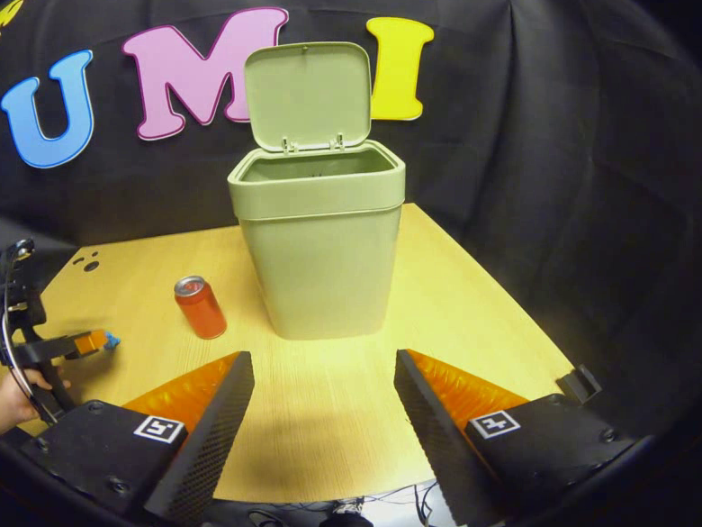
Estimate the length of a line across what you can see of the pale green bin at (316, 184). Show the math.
Actual span ≈ 18.4 cm
Opposite edges: (229, 190), (404, 190)
Span in the image = 404 - 229 = 175 px
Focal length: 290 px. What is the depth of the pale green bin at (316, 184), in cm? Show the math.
Distance = focal length × actual span / span in the image = 290 × 18.4 / 175 = 30.5 cm
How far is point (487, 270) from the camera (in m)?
0.82
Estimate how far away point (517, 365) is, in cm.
31.4
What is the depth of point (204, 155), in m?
0.59
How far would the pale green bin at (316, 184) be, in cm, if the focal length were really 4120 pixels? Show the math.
Distance = focal length × actual span / span in the image = 4120 × 18.4 / 175 = 433.2 cm
